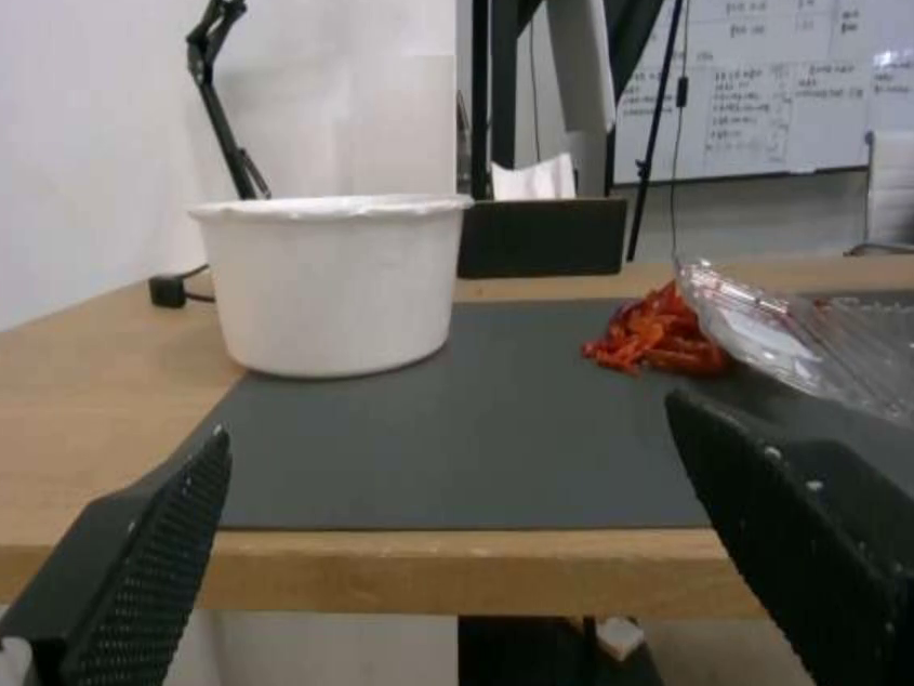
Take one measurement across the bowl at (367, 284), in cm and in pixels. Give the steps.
Real size ≈ 19.1 cm
Edge pixels: (215, 292), (454, 281)
Size in pixels = √((454 - 215)² + (292 - 281)²) = 239 px
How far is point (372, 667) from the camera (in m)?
1.095
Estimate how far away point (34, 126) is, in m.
0.849
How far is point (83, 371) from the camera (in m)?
0.484
